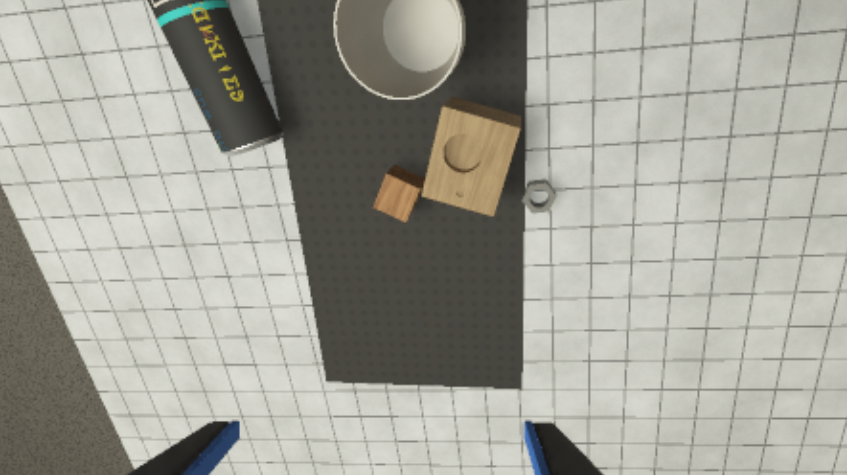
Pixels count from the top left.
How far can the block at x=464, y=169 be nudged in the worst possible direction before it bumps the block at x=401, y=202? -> approximately 0.2 inches
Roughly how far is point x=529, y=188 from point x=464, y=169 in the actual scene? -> approximately 2.6 inches
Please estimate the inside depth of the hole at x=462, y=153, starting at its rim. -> approximately 0.4 inches
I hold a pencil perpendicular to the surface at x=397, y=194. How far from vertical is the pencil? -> approximately 0 degrees
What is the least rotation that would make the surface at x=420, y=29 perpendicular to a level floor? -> approximately 90 degrees
